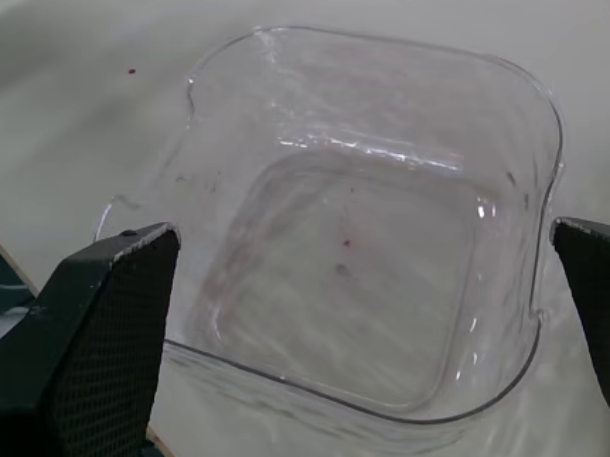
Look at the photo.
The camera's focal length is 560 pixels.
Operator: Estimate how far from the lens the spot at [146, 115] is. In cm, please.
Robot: Around 32 cm.
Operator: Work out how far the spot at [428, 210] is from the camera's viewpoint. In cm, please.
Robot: 27 cm.
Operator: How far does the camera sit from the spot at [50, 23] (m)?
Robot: Somewhere near 0.38 m.
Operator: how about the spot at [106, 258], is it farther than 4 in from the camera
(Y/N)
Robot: N.
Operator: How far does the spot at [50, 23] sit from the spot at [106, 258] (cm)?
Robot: Best guess: 37 cm.
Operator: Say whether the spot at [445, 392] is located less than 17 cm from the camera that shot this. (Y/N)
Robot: N.
